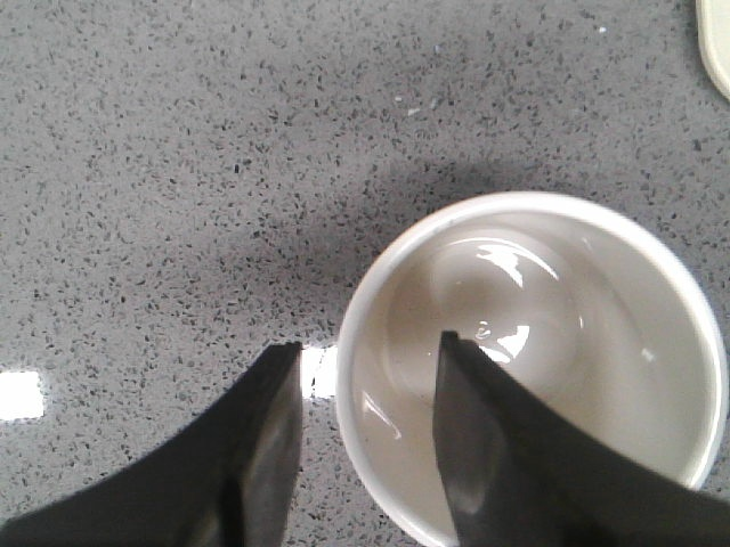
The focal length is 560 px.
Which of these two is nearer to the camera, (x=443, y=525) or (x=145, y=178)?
(x=443, y=525)

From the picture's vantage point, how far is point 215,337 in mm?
234

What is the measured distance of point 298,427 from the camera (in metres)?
0.113

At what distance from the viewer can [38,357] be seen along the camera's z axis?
240 mm

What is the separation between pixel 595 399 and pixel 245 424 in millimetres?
157

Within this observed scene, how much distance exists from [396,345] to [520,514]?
0.151 metres

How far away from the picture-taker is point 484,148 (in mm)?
225

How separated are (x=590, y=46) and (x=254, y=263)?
160 millimetres

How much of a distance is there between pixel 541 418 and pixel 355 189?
156 mm

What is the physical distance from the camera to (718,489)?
0.219 metres

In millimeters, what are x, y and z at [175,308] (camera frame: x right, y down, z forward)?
(-80, 25, 235)

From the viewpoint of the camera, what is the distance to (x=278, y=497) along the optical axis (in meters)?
0.097

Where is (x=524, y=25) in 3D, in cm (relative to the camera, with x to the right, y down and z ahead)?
(6.3, -8.8, 22.3)

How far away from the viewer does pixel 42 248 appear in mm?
240

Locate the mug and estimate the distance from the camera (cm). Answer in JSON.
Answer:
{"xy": [536, 365], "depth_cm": 22.1}

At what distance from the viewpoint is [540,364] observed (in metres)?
0.221

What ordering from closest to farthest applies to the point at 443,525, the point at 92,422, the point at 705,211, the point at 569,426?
1. the point at 569,426
2. the point at 443,525
3. the point at 705,211
4. the point at 92,422
